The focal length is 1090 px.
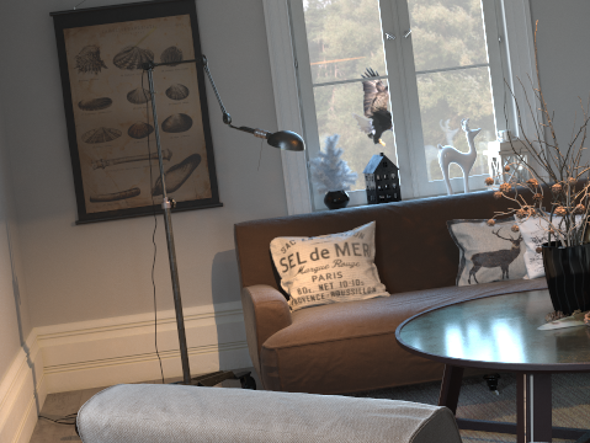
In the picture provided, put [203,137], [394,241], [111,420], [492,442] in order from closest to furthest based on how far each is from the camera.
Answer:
[111,420] → [492,442] → [394,241] → [203,137]

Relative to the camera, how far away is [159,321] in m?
5.85

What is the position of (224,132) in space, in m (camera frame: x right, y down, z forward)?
(-0.38, -0.48, 5.84)

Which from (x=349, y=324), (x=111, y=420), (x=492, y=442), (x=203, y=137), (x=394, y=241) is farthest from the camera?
(x=203, y=137)

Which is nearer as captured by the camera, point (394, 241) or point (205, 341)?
point (394, 241)

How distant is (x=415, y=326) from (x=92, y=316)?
2.28 meters

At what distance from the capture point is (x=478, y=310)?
4305 millimetres

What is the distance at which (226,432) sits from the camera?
206cm

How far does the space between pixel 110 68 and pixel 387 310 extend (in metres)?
2.02

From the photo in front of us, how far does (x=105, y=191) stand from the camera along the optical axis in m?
5.75

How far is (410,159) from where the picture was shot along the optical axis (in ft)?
19.7

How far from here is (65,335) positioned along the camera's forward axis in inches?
228

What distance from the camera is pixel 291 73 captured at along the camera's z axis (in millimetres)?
5844

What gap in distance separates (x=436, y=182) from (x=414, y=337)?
7.30 feet

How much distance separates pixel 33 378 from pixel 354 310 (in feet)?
5.40

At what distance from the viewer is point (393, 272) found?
5.34 meters

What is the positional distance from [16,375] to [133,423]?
112 inches

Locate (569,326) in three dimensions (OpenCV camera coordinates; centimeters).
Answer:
(93, 36, 387)

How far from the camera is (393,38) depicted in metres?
5.92

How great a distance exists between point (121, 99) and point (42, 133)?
1.51 ft

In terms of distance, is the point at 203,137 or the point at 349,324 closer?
the point at 349,324

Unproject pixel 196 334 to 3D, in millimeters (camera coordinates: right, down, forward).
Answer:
(-528, 600, 5864)

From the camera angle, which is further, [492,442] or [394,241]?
[394,241]
